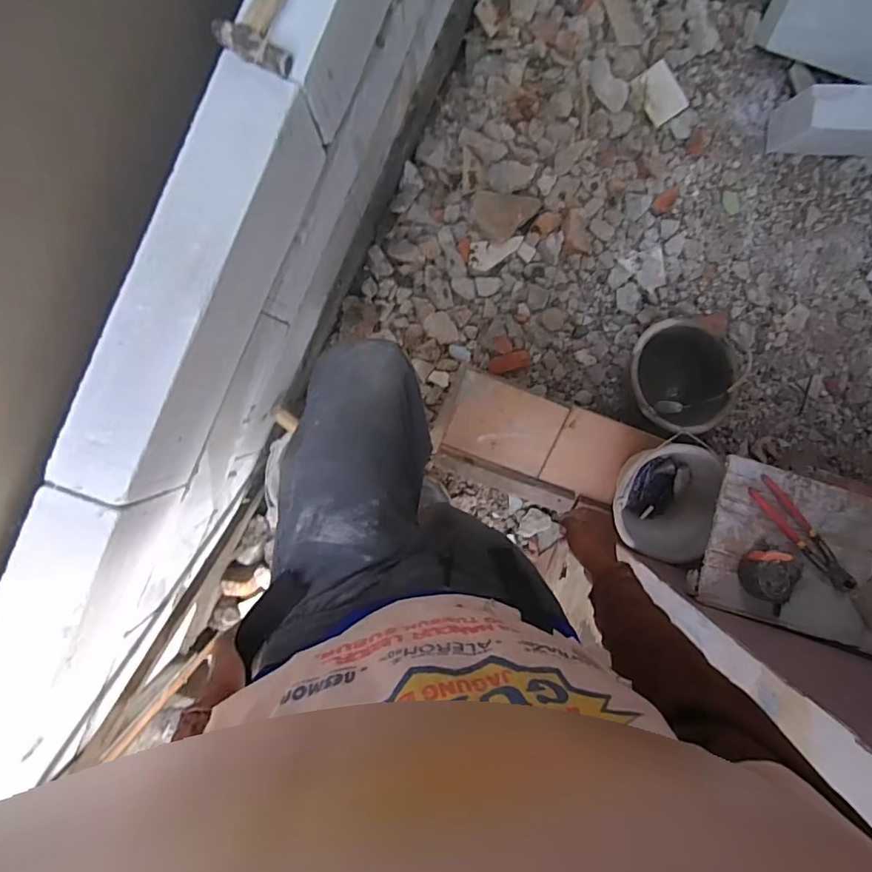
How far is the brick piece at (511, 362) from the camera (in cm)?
140.6
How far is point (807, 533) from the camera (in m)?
0.819
